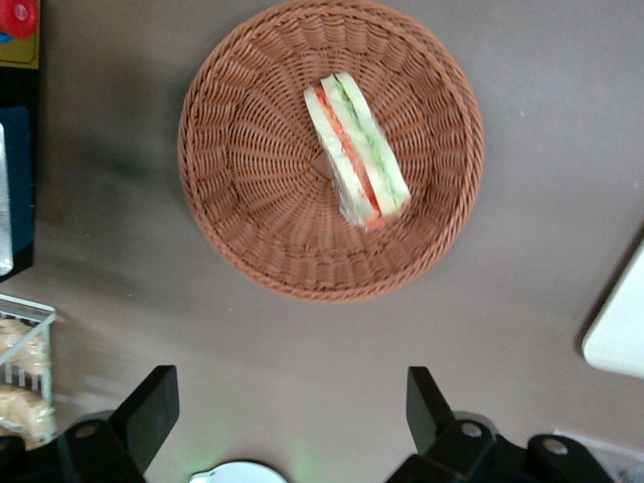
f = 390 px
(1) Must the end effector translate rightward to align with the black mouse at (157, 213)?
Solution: I can't see the black mouse here.
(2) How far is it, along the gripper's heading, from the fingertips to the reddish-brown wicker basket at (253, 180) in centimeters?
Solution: 28.3cm.
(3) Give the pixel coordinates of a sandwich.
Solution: (357, 151)
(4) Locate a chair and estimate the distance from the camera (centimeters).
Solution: I can't spot any chair.
